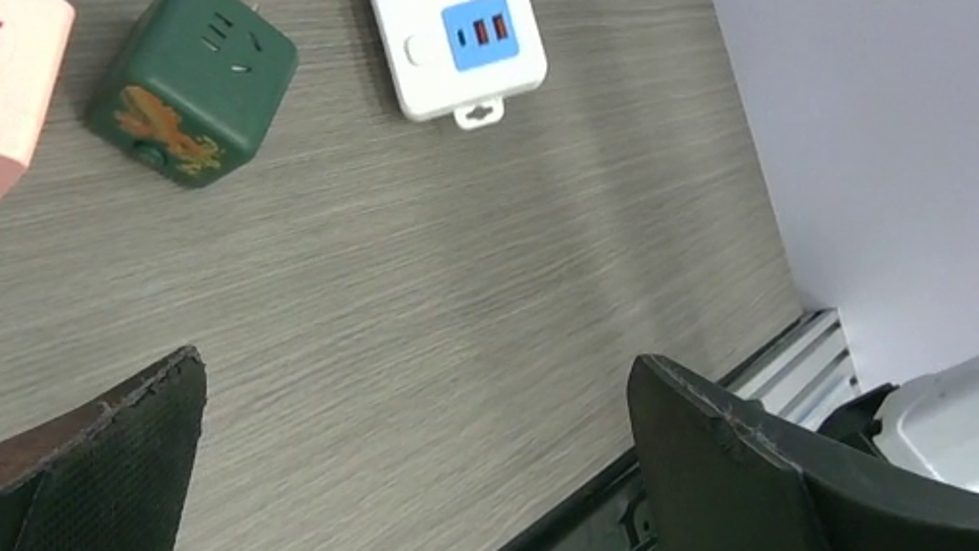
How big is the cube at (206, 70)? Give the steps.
Real size ≈ 7.3 cm
Edge pixels: (149, 165), (245, 7)
Size in pixels = √((245 - 149)² + (165 - 7)²) = 185 px
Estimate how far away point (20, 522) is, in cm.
8.1
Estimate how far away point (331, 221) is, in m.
0.373
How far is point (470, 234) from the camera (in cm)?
43.5
